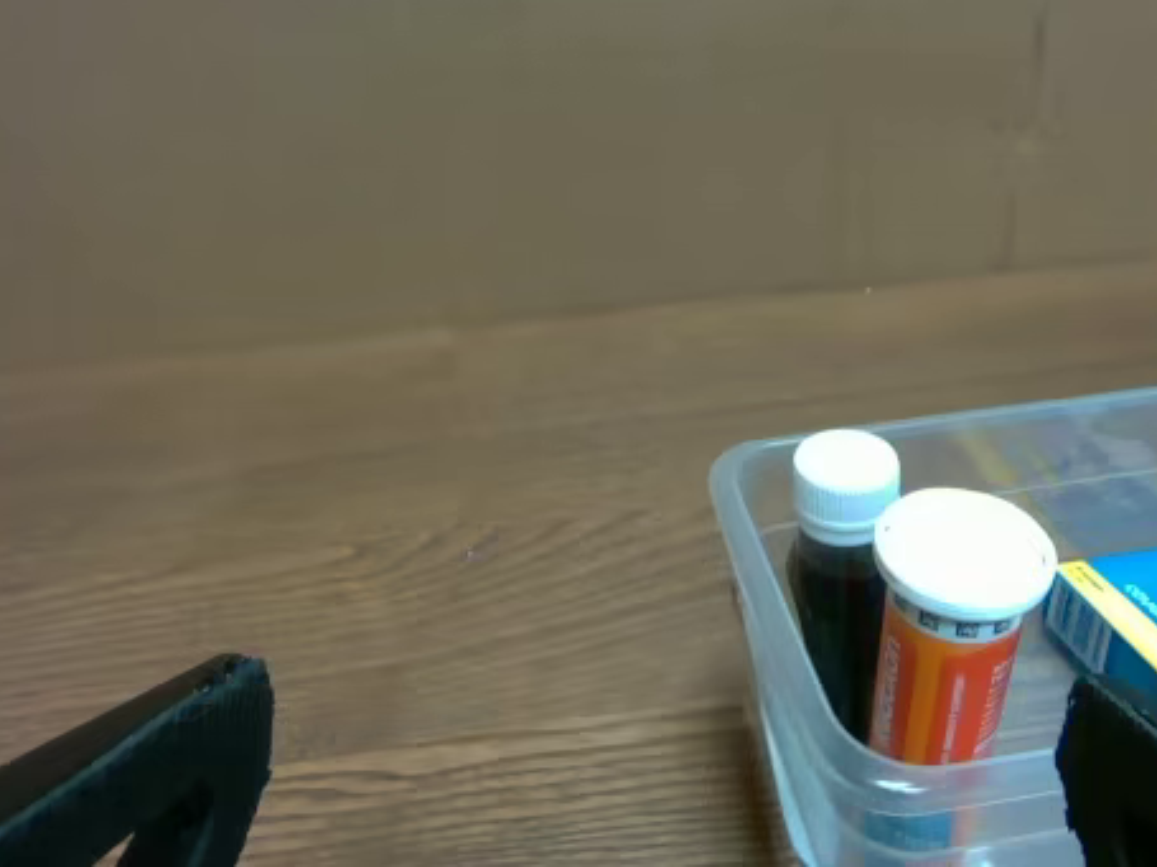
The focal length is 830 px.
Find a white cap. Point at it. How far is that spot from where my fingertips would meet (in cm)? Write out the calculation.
Where the fingertips would meet: pixel (656, 703), depth ≈ 9.5 cm
White cap: pixel (845, 464), depth ≈ 22.9 cm
Ahead = object depth − fingertip depth = 22.9 − 9.5 = 13.4 cm
Right of the fingertips ≈ 5.1 cm
Down from the fingertips ≈ -1.9 cm
Distance = √(ahead² + right² + down²) = √(13.4² + 5.1² + (-1.9)²) = 14.5 cm
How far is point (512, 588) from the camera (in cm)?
36.0
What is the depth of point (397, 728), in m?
0.299
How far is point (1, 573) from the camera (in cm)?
38.3
